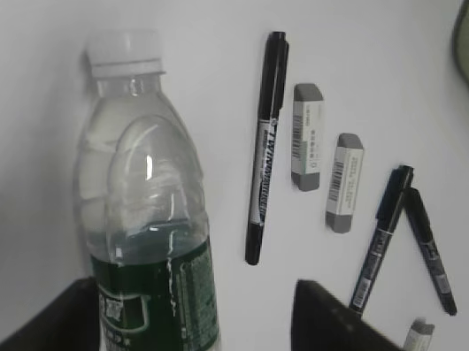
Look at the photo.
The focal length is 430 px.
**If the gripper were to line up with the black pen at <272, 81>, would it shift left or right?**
right

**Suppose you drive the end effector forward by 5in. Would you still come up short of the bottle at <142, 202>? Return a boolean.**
false

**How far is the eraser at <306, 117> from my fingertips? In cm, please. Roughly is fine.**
17cm

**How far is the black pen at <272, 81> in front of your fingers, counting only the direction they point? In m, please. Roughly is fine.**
0.15m

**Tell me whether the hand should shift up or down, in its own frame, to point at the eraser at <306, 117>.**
up

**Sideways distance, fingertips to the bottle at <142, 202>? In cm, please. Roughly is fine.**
left 2cm

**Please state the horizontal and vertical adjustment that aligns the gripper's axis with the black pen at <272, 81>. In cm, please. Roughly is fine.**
right 5cm / up 4cm

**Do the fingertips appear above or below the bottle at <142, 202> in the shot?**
below

